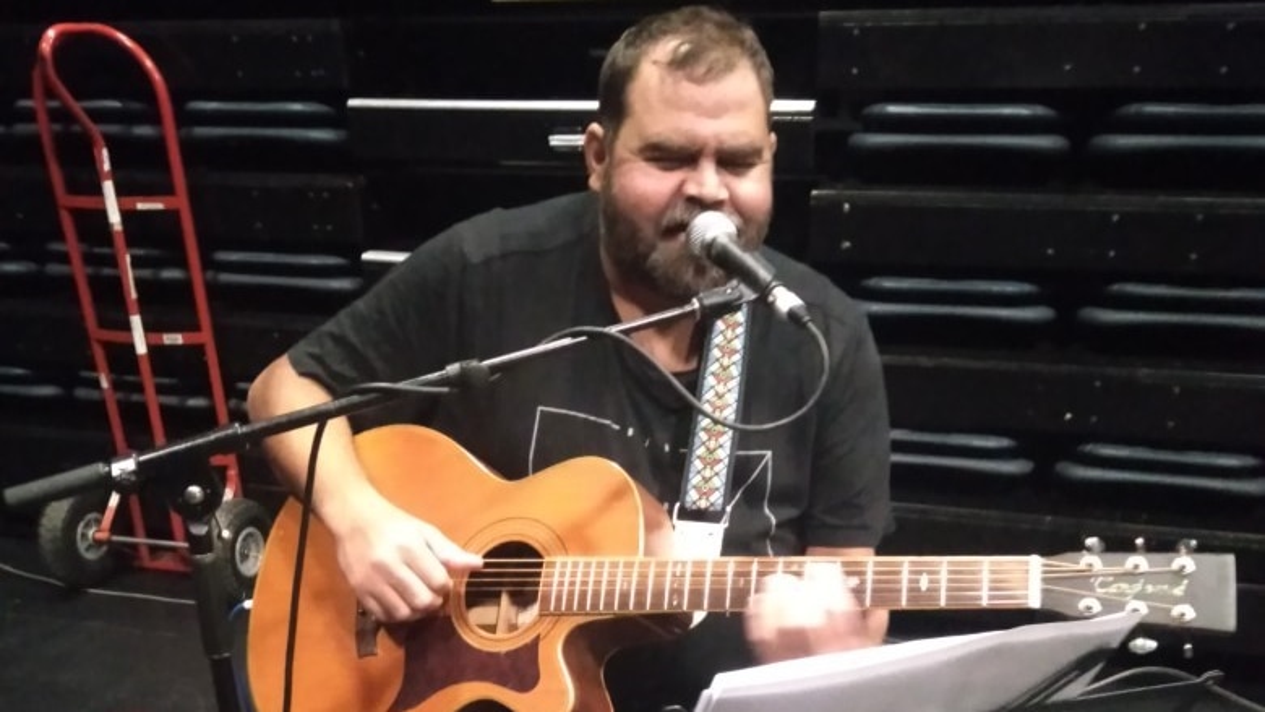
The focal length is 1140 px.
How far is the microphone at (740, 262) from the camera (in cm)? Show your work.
Edges: (688, 226), (809, 315)
Actual span across the line of sight ≈ 13.1 cm
Span in the image = √((809 − 688)² + (315 − 226)²) = 150 px
Distance = focal length × actual span / span in the image = 1140 × 13.1 / 150 = 99.6 cm
